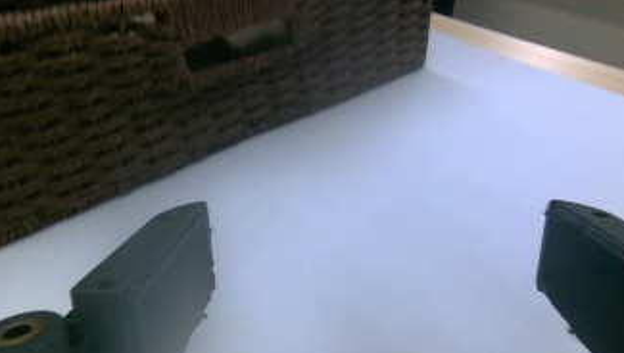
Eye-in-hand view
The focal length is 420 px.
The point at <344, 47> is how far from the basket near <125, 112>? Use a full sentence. The actual distance between the basket near <125, 112> and the point at <344, 47> is close to 17 cm.
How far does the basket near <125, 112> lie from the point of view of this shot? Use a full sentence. The estimated depth of the basket near <125, 112> from the camera is 26 cm.
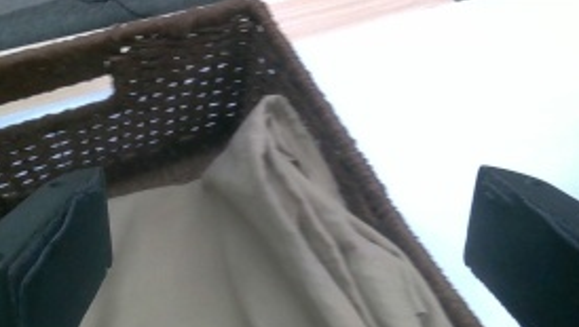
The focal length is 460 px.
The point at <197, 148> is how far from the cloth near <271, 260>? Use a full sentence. The actual distance between the cloth near <271, 260> and the point at <197, 148> is close to 14 cm.
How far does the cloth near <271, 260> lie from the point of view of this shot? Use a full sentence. The estimated depth of the cloth near <271, 260> from the camera is 23 cm.
